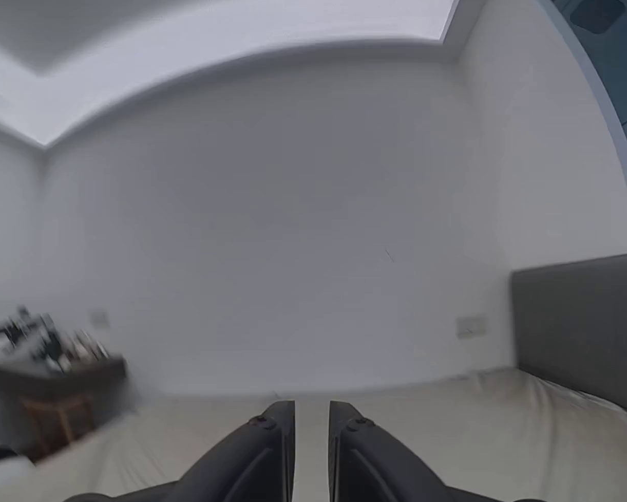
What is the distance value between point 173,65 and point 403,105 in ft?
4.802

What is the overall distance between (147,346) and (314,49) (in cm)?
199.5

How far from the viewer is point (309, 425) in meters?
0.984

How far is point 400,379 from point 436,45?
194.0 cm

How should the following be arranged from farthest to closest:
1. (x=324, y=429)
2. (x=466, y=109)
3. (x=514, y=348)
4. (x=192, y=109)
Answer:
(x=192, y=109)
(x=466, y=109)
(x=514, y=348)
(x=324, y=429)

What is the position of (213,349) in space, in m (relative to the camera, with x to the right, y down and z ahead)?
(-0.537, 0.518, 1.437)

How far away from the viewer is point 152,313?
59.08 inches

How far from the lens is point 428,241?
140.3 cm

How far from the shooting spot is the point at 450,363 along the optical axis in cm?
130.5

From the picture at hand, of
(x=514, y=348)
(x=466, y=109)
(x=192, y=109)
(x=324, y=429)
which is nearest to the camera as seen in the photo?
(x=324, y=429)

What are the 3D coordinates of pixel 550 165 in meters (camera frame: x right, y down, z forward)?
(0.994, -0.392, 0.942)

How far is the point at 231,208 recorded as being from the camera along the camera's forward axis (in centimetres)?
153.1

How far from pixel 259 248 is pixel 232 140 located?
674mm

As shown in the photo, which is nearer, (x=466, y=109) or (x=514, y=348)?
(x=514, y=348)

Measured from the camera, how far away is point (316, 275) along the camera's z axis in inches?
56.58

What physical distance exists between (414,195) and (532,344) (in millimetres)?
954

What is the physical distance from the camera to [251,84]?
1632 mm

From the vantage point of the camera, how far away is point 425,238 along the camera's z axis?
1.406 metres

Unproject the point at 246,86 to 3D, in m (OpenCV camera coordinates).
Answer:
(-0.417, -1.040, 1.634)

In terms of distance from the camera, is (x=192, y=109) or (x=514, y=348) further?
(x=192, y=109)

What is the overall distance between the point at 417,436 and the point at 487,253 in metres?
1.009

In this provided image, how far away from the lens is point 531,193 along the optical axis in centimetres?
111.7

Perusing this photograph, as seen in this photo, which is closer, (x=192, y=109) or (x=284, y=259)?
(x=284, y=259)
